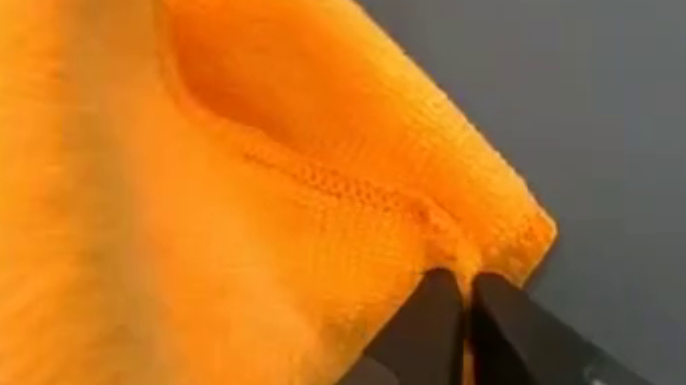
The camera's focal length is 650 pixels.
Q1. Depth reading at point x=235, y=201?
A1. About 12.5 cm.

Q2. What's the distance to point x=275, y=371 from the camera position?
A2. It's 11.6 cm away.

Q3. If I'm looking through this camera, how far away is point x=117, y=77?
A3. That's 12.1 cm.

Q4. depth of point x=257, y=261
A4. 12.2 cm.

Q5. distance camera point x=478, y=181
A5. The depth is 11.9 cm.

